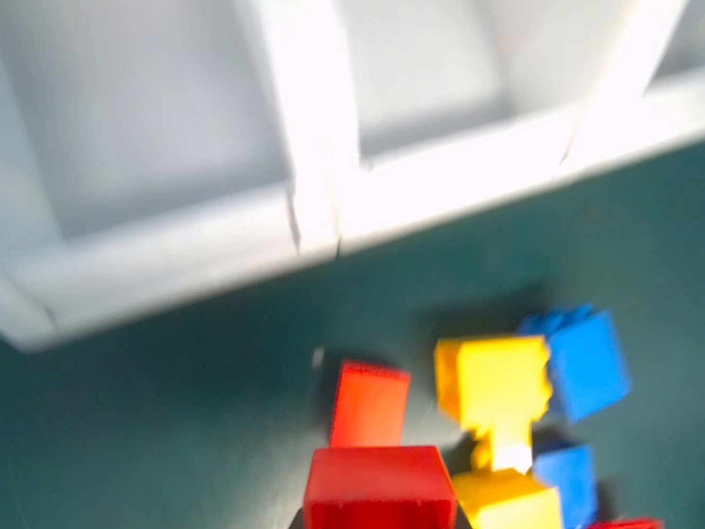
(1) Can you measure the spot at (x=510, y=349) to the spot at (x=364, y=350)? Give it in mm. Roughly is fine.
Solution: 69 mm
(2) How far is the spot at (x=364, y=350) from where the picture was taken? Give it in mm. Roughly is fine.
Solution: 175 mm
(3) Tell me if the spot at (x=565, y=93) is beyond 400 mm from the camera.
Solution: No
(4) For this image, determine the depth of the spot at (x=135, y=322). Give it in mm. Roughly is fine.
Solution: 166 mm
